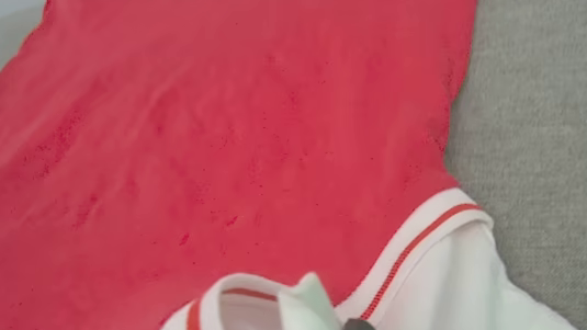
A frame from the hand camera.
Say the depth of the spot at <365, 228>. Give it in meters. 0.201 m.
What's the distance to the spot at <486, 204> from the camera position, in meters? 0.203 m.
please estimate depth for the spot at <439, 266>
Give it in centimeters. 16.4 cm.
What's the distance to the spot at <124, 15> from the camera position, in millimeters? 406 mm.
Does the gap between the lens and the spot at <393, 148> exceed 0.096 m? Yes.
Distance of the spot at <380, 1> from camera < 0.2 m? No.
